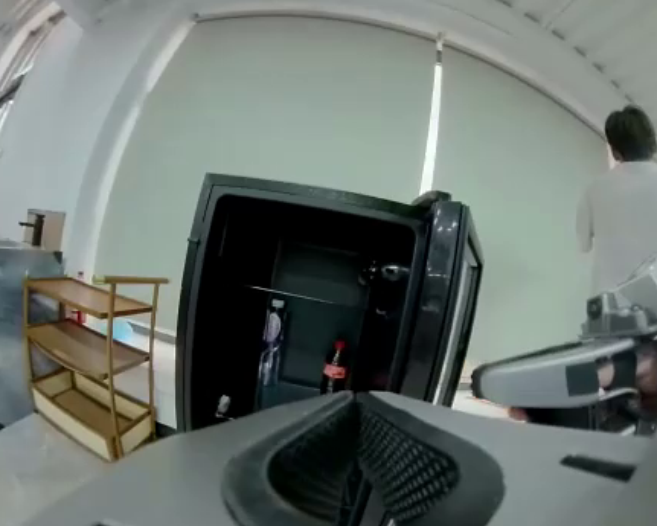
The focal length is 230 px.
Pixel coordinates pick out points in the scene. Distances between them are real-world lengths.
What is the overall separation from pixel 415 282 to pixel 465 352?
367mm

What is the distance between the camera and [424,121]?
3.672 feet

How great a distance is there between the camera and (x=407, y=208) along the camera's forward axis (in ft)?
1.08

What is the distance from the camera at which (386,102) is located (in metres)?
1.13

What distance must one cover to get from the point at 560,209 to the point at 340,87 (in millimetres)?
1564

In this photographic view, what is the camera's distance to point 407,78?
1.14m

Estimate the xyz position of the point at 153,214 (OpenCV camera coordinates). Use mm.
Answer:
(-948, -275, 1109)

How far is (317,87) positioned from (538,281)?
5.582ft

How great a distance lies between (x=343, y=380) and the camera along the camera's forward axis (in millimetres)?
555

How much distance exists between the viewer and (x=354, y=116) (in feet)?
3.69

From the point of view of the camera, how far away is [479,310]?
104.4 cm

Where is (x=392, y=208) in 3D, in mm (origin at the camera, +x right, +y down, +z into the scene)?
(94, -83, 332)

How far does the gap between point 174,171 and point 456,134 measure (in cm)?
155.6

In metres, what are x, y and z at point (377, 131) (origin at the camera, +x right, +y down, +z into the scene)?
(0.241, -0.694, 1.118)

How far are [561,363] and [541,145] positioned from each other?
1.86 meters

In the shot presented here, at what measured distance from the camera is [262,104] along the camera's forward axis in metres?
1.14

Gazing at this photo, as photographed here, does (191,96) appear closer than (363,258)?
No

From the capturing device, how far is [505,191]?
108.1cm

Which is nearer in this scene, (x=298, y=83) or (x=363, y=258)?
(x=363, y=258)

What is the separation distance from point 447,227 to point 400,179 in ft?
3.05
